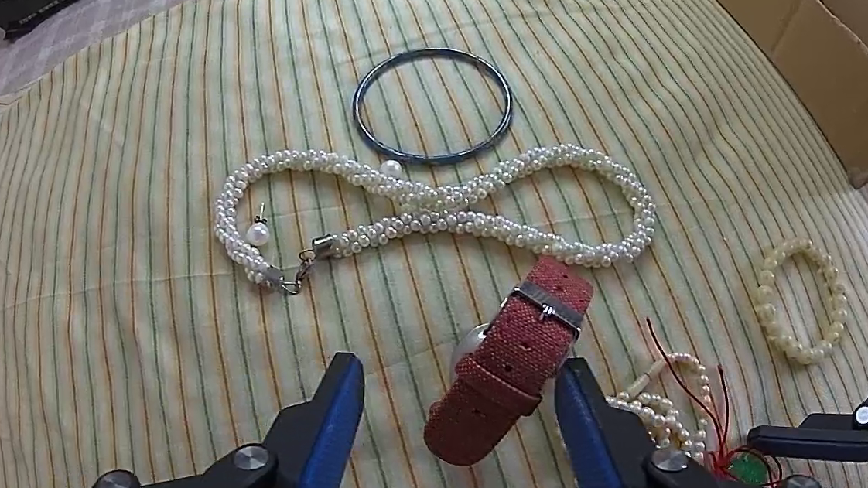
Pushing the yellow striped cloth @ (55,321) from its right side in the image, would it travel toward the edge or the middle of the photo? the edge
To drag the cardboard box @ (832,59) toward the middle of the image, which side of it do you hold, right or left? left
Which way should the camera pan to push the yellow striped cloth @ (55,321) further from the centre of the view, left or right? right
